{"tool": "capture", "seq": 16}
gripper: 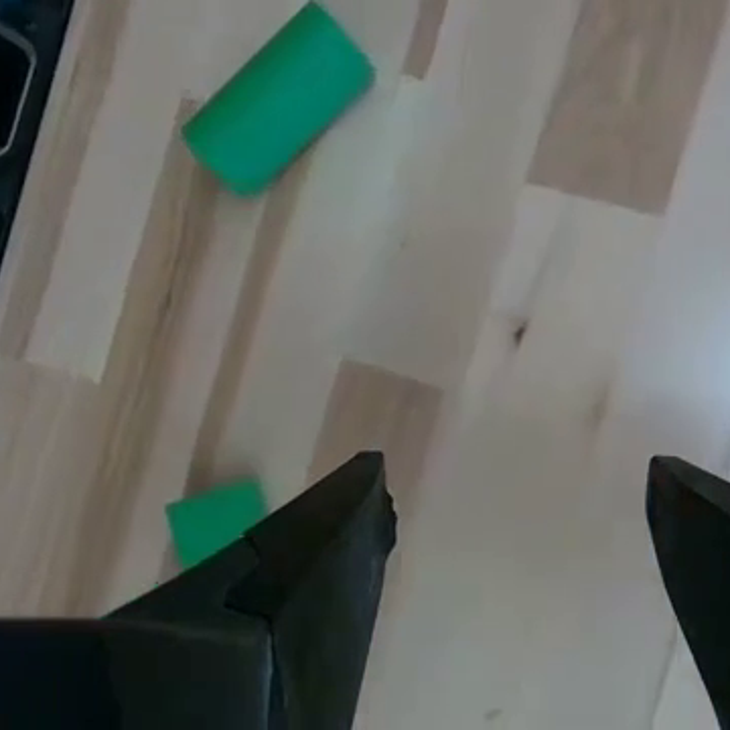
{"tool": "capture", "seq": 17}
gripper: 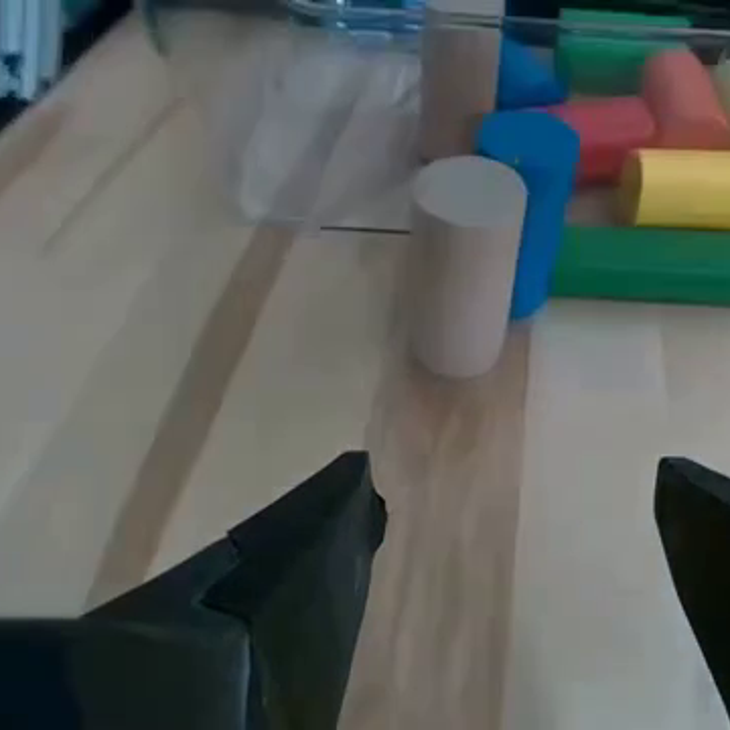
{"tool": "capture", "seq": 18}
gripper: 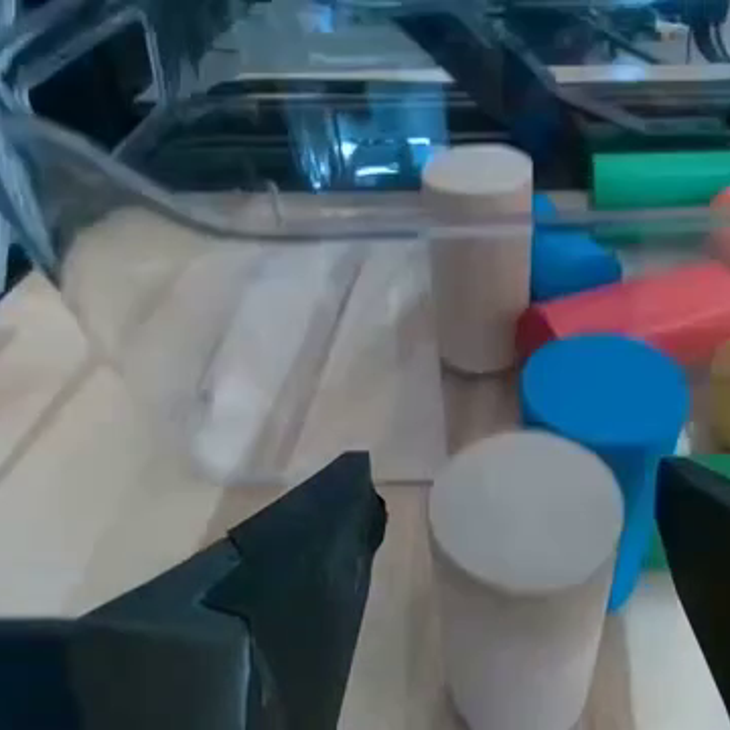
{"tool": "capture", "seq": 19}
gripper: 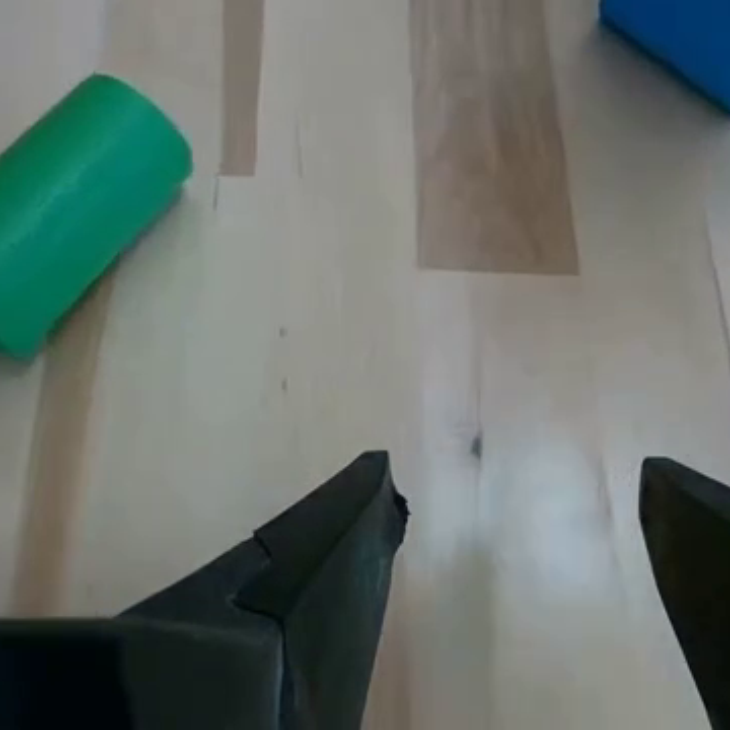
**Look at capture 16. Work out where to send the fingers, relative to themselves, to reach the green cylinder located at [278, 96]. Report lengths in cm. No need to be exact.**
left: 7 cm, up: 6 cm, forward: 13 cm

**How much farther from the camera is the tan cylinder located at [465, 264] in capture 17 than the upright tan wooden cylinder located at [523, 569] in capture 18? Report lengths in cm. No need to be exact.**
8 cm

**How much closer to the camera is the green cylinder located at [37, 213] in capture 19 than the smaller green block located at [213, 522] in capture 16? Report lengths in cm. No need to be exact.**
8 cm

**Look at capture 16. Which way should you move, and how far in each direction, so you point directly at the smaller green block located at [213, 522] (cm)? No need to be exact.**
left: 9 cm, down: 7 cm

